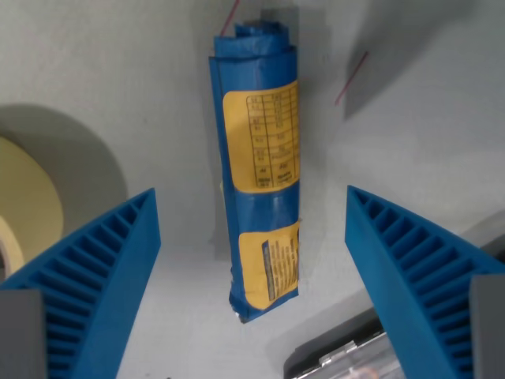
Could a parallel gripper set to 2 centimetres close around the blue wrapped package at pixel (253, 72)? no
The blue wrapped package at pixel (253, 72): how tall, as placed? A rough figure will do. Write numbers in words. three centimetres
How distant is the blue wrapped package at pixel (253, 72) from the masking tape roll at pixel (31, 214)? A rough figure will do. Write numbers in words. thirteen centimetres
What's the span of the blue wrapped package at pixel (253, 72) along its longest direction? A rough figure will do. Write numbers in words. fifteen centimetres
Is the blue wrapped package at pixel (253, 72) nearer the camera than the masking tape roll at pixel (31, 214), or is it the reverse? the blue wrapped package
